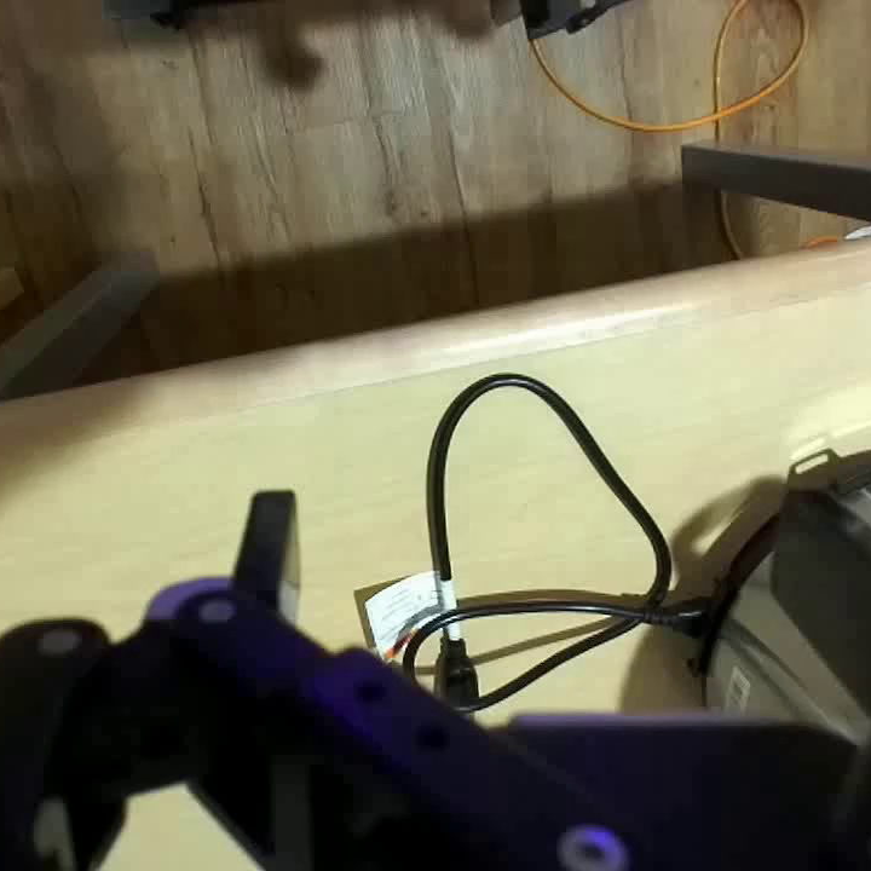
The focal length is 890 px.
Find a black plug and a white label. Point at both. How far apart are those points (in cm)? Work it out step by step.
Black plug: at (455, 669), depth ≈ 57.5 cm
White label: at (402, 606), depth ≈ 57.6 cm
Offset across the image ≈ 5.3 cm
Depth offset = 57.6 − 57.5 = 0.1 cm
Straight-line distance = √(offset across the image² + depth offset²) = √(5.3² + 0.1²) = 5.3 cm
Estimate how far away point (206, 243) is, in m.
1.273
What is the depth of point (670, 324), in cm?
51.9
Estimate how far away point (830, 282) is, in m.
0.520
